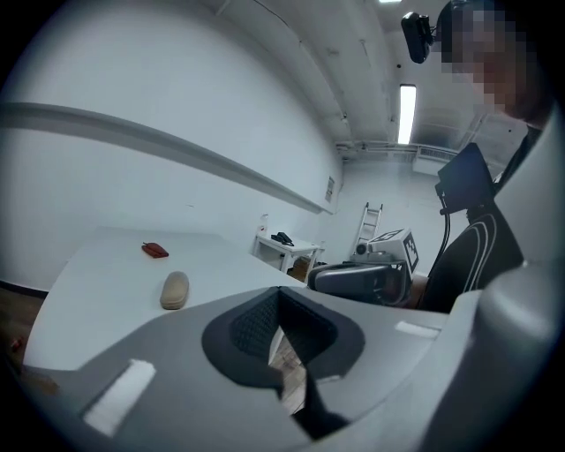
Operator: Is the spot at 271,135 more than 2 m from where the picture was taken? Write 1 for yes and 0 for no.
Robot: 0
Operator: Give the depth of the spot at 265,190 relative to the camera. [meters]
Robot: 1.691 m.
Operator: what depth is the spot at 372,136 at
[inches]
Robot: 89.8 in.
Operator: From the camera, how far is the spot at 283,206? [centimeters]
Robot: 203.3 cm.
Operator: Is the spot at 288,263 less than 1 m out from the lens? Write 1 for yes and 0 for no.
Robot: 0
